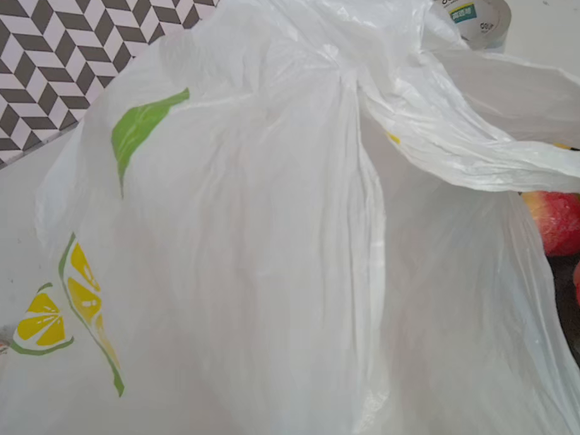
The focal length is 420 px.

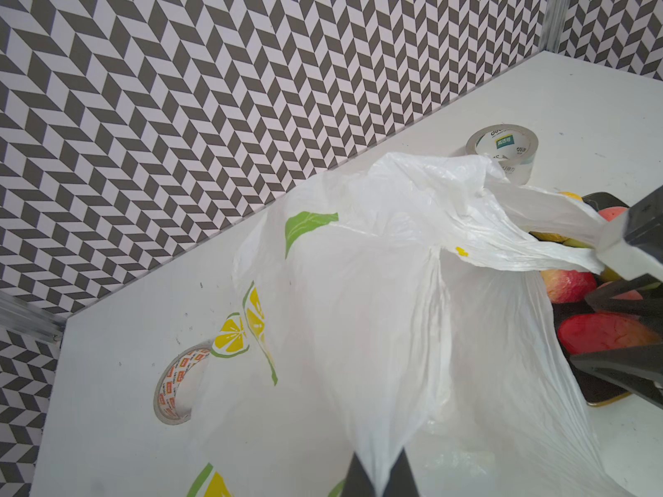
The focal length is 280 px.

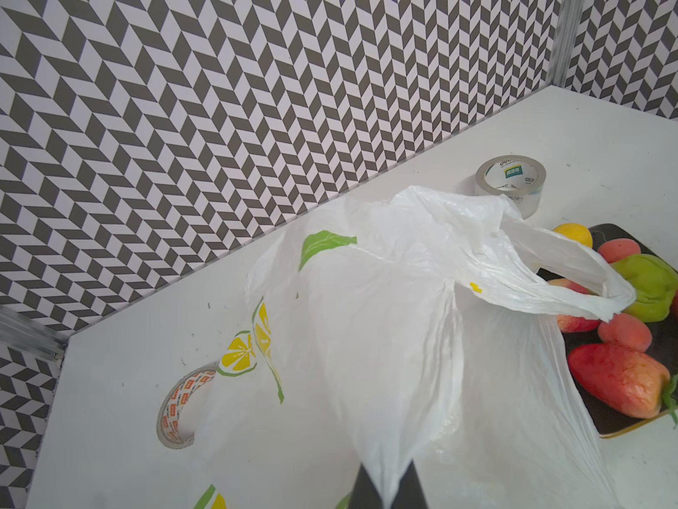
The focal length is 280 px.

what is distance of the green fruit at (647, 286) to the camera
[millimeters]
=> 246
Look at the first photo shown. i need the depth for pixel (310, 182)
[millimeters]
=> 113
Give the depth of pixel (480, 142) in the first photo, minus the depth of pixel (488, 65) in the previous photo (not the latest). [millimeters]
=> -446
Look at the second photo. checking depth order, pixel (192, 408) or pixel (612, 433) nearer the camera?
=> pixel (612, 433)
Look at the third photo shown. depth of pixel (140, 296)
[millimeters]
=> 607
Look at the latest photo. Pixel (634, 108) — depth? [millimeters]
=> 569
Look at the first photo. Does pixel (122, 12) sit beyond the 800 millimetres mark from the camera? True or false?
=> False
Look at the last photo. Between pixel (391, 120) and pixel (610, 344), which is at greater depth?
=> pixel (391, 120)
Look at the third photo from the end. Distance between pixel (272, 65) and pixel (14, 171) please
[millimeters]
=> 475
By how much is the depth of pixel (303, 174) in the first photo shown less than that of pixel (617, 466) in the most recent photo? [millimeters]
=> 95
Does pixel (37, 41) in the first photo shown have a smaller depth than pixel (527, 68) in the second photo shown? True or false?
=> True
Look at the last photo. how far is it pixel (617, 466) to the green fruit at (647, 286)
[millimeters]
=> 166
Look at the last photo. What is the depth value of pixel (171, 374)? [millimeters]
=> 443
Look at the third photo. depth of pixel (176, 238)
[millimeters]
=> 578
